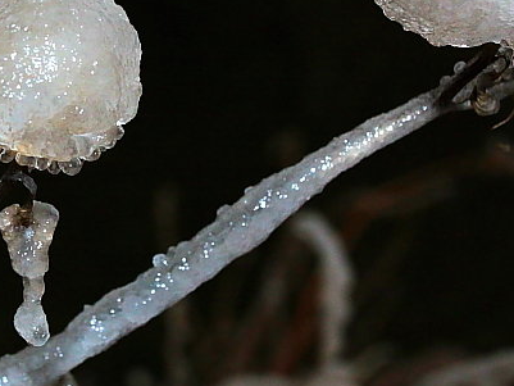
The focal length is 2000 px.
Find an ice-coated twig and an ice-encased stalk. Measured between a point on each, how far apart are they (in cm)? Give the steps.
Ice-coated twig: pixel (194, 257), depth ≈ 19.0 cm
Ice-encased stalk: pixel (30, 262), depth ≈ 18.8 cm
Offset across the image ≈ 1.6 cm
Depth offset = 19.0 − 18.8 = 0.2 cm
Total distance = √(offset across the image² + depth offset²) = √(1.6² + 0.2²) = 1.6 cm
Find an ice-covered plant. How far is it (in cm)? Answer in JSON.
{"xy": [41, 98], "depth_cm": 16.9}
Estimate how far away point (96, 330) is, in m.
0.192
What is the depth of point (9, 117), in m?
0.170
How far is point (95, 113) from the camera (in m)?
0.171
